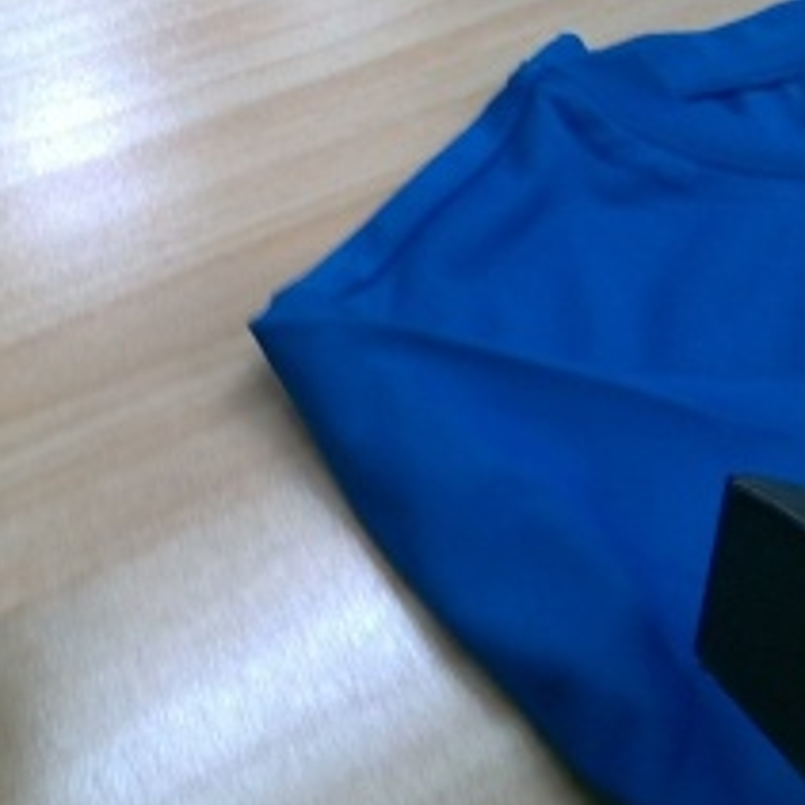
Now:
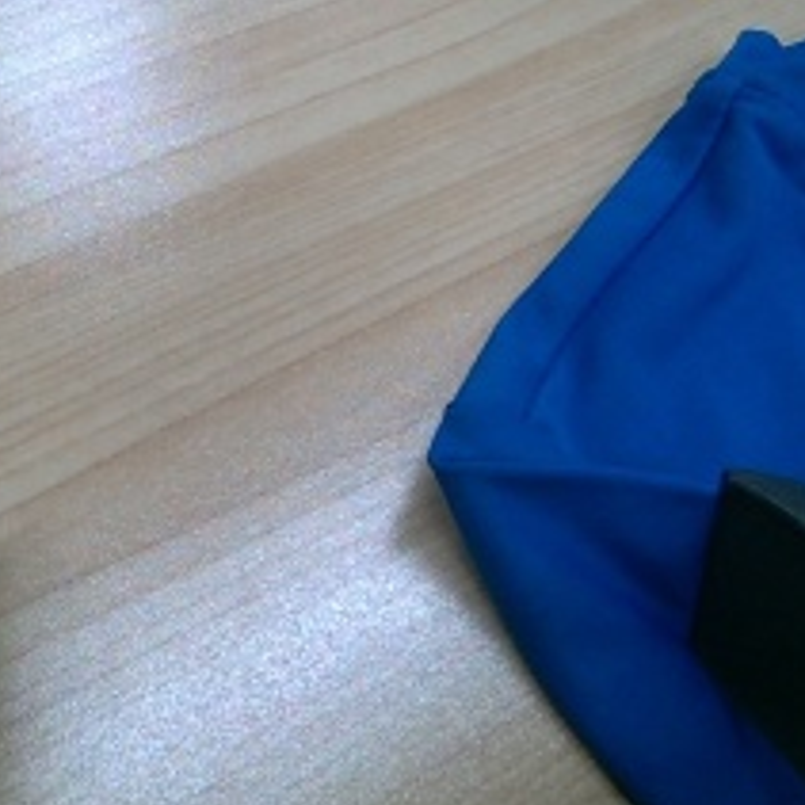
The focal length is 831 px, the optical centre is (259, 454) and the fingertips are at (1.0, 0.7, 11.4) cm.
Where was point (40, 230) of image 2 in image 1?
out of view
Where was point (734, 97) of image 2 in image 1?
[536, 80]
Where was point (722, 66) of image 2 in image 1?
[536, 59]
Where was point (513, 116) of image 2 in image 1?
[370, 101]
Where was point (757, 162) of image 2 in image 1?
[554, 130]
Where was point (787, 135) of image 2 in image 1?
[578, 109]
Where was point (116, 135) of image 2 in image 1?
[70, 100]
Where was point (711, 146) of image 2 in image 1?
[517, 118]
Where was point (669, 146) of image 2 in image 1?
[488, 119]
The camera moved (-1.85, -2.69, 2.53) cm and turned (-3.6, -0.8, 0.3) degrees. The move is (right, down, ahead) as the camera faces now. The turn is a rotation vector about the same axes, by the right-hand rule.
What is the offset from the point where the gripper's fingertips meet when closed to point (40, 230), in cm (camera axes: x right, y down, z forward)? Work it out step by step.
Match in image 1: out of view, so can't triangulate
Depth ≈ 12.9 cm
Right of the camera = (x - centre x) * depth / focal length = (40 - 259) * 12.9 / 831 = -3.4 cm
Down from the camera = (y - centre y) * depth / focal length = (230 - 454) * 12.9 / 831 = -3.5 cm
From the fingertips = (right, down, depth) - fingertips = (-3.4, -3.5, 12.9) - (1.0, 0.7, 11.4) = (-4.4, -4.2, 1.5) cm
Would closing now pinch that exact spot? no
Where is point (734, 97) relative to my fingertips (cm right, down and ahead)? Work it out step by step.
Match in image 1: (536, 80)
Lens distortion: small
With the camera's turn undone = (536, 80) rotated by (3.6, 0.8, -0.3) degrees = (556, 12)
Parallax in x = 556 - 734 = -178 px
Pixels from centre = 556 - 259 = 297 px
Depth = (focal length * move right - pixels from centre * move ahead) / parallax = (831 * (-1.85) - 297 * 2.53) / (-178) = (-1537.35 - 751.41) / (-178) = -2288.76 / (-178) = 12.9 cm
Right of the camera = (x - centre x) * depth / focal length = (734 - 259) * 12.9 / 831 = 7.4 cm
Down from the camera = (y - centre y) * depth / focal length = (97 - 454) * 12.9 / 831 = -5.5 cm
From the fingertips = (right, down, depth) - fingertips = (7.4, -5.5, 12.9) - (1.0, 0.7, 11.4) = (6.4, -6.2, 1.5) cm
Would closing now pinch that exact spot? no
